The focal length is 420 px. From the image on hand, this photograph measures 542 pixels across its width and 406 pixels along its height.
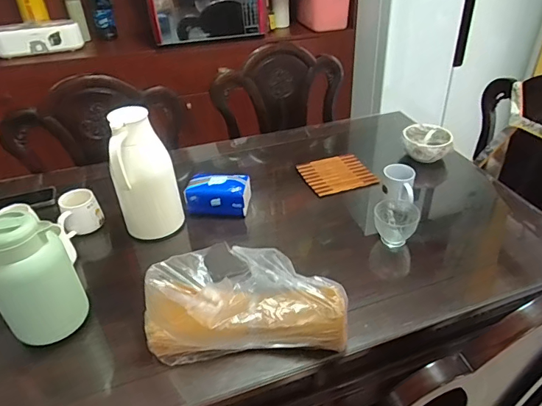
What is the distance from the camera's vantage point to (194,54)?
206.2cm

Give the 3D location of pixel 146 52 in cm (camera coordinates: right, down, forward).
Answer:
(-62.8, -76.6, 219.6)

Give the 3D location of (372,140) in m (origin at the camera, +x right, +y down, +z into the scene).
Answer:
(0.553, -0.344, 2.274)

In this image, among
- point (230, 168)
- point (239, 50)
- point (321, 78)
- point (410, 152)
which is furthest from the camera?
point (230, 168)

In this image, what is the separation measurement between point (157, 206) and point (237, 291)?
38.5 centimetres

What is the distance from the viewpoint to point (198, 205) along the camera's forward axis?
1146mm

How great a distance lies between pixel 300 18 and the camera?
2.273m

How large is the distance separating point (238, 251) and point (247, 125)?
0.927m

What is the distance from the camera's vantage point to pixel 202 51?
206.3 cm

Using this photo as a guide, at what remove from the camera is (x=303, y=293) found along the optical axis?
773mm

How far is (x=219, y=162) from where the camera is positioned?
96.31 inches

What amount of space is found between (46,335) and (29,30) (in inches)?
60.29

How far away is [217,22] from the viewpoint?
7.079 feet

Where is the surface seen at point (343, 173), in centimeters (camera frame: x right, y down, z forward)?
(22.6, -9.1, 130.3)

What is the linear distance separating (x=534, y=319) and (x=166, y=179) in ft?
2.669

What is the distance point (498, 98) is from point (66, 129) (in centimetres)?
151.1

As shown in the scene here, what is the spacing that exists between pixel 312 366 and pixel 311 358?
1.7 centimetres

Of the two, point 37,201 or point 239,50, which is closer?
point 37,201

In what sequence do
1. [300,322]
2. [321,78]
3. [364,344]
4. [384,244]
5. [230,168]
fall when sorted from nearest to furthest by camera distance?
[300,322]
[364,344]
[384,244]
[321,78]
[230,168]

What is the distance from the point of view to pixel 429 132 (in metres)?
1.392

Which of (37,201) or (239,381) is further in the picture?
(37,201)

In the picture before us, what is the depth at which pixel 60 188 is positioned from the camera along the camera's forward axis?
1431 mm

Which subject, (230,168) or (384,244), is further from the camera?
(230,168)
